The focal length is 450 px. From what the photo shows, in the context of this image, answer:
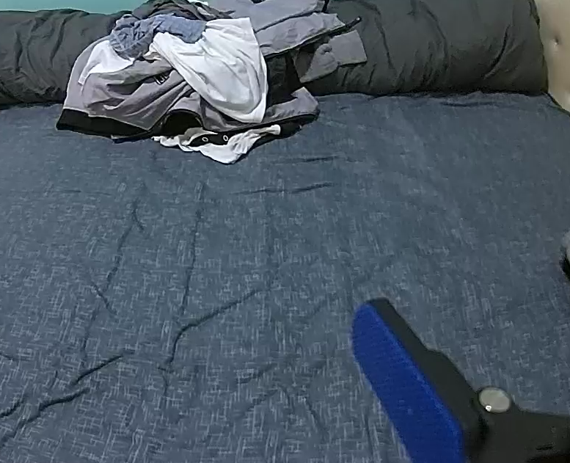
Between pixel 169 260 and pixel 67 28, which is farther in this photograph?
pixel 67 28

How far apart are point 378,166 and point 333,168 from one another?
87 millimetres

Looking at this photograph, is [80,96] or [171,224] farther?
[80,96]

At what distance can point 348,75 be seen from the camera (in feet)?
3.244

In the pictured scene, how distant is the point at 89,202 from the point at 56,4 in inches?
34.89

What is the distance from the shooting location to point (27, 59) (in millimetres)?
934

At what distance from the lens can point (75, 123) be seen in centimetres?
88.1

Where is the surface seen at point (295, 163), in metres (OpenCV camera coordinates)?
(0.020, -0.122, 0.820)

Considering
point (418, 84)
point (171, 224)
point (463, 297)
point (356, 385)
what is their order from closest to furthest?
1. point (356, 385)
2. point (463, 297)
3. point (171, 224)
4. point (418, 84)

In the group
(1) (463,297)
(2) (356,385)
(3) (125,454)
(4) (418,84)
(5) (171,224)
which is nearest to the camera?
(3) (125,454)

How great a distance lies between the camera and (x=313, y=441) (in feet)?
1.416

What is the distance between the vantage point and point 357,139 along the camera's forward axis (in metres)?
0.882

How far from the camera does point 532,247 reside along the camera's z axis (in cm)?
62.5

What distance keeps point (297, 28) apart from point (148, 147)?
16.62 inches

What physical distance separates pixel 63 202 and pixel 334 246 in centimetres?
45.7

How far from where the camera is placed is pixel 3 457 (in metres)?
0.372

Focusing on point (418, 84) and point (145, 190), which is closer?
point (145, 190)

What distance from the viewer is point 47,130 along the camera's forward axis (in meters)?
0.903

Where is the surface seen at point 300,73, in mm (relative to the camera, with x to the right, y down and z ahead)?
(44, -345, 963)

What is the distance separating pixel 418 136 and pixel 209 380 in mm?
649

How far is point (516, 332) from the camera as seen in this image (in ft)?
1.686

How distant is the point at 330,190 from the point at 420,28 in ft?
1.673

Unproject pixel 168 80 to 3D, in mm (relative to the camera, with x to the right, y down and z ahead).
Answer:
(-220, -292, 816)
